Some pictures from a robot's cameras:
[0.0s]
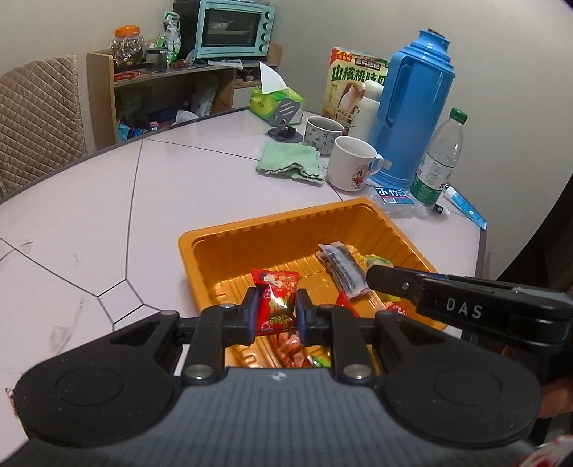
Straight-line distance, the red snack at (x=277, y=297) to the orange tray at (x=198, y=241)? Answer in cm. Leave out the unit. 16.0
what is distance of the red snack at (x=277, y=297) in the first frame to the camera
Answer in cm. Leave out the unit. 14.4
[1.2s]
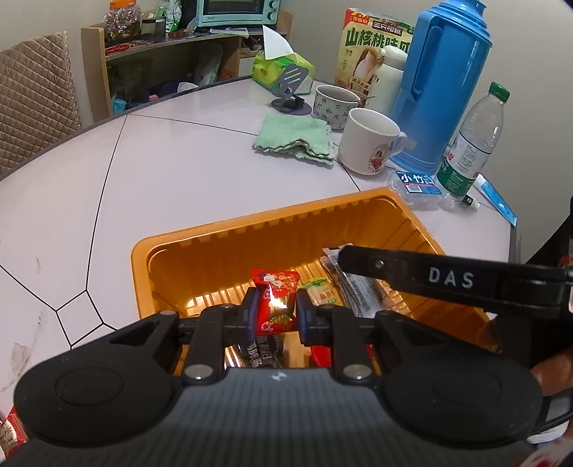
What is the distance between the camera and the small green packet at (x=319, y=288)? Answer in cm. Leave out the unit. 26.0
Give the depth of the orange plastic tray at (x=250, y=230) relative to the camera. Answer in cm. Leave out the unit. 22.7
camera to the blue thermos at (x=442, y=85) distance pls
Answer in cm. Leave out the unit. 33.3
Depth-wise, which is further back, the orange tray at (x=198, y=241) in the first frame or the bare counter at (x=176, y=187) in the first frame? bare counter
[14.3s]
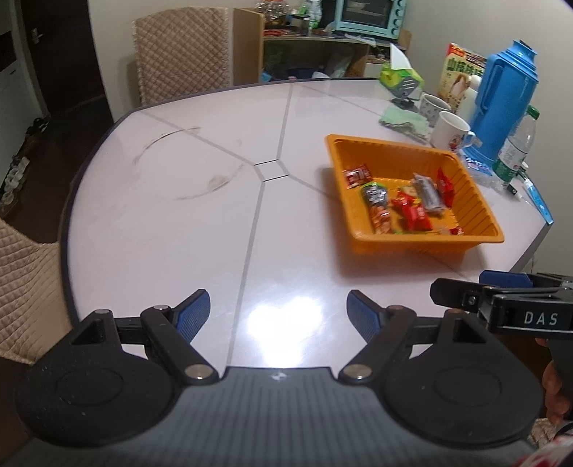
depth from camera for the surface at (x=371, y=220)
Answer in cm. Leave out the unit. 39.3
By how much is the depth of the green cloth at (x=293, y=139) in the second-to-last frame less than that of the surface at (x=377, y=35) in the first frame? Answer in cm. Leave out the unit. 47.5
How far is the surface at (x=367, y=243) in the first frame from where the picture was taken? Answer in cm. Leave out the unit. 38.4
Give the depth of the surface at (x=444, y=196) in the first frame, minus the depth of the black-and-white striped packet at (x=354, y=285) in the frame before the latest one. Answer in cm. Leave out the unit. 35.1
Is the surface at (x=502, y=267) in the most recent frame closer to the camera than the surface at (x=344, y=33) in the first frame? Yep.
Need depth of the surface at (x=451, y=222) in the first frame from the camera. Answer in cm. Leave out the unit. 52.3
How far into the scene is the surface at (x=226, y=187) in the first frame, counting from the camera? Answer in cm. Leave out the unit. 45.6
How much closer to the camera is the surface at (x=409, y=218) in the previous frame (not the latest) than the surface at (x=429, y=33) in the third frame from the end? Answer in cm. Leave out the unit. 9.6
